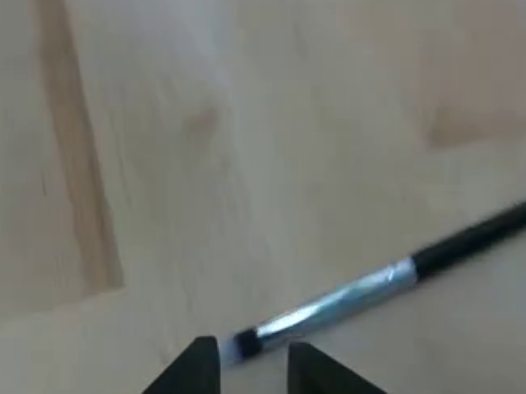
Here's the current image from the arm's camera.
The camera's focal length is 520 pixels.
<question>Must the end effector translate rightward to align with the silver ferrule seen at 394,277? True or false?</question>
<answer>true</answer>
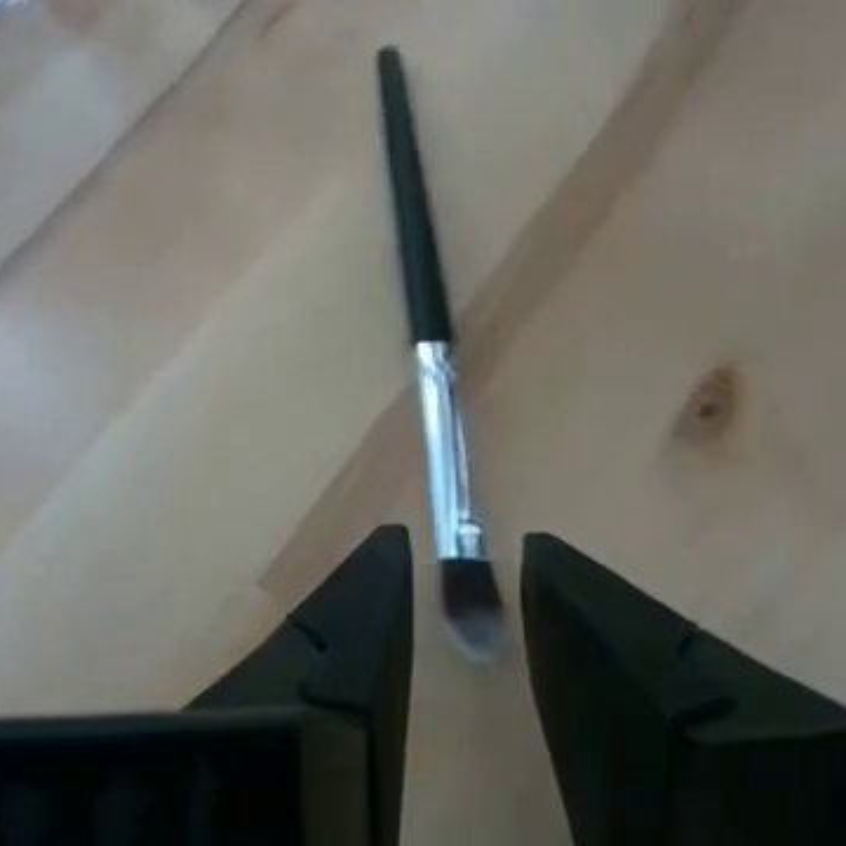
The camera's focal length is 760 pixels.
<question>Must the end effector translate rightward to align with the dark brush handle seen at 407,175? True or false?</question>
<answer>false</answer>
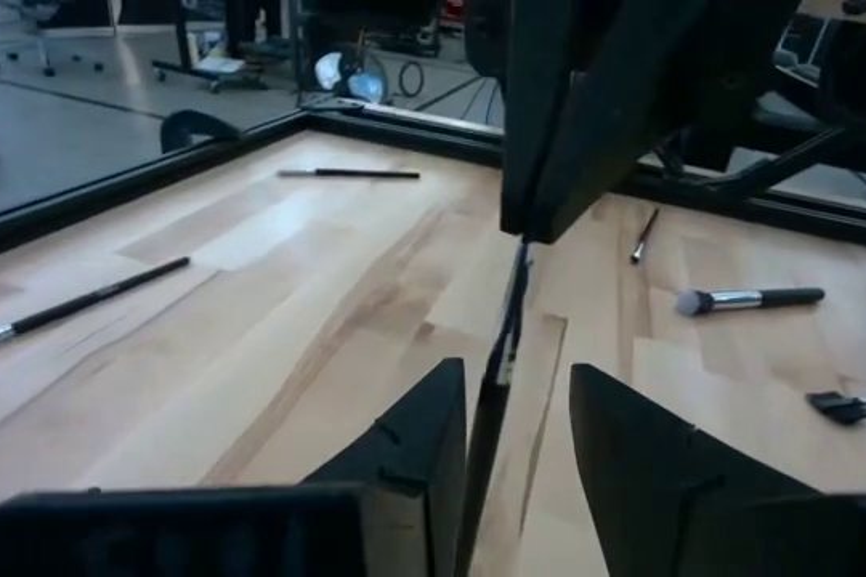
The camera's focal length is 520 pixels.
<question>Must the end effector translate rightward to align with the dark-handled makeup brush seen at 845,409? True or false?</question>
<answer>true</answer>
